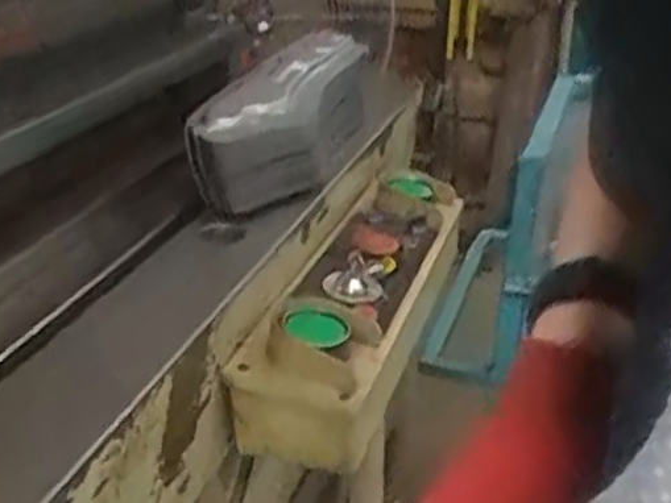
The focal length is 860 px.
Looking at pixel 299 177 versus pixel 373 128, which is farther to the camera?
pixel 373 128

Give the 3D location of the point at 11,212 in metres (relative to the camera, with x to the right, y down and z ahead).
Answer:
(-0.351, -0.042, 0.922)

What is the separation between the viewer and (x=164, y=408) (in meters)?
0.731

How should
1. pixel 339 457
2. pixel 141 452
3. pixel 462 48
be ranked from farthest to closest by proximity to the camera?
1. pixel 462 48
2. pixel 339 457
3. pixel 141 452

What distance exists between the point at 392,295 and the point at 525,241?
1.870 ft

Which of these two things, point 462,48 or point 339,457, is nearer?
point 339,457

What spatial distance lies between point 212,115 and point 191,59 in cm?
24.5

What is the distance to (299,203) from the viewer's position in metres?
1.041

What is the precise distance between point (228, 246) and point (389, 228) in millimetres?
253

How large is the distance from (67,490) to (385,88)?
3.220 feet

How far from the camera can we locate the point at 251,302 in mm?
896

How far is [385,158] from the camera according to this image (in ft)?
4.540

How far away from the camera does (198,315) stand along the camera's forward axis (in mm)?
956

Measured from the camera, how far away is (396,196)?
124.6 cm

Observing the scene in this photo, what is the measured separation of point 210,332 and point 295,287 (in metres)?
0.219

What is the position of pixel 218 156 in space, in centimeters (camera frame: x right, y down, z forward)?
(-13.4, -10.9, 97.6)

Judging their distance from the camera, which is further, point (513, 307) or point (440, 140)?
point (440, 140)

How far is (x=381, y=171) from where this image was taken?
135.3cm

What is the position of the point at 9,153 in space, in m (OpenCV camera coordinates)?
(-0.304, -0.092, 0.795)

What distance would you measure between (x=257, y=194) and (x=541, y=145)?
69.4 centimetres

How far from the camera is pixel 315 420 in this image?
817mm

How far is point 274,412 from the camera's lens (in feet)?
2.743

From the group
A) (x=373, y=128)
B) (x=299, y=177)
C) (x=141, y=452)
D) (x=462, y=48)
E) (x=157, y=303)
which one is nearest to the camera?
(x=141, y=452)
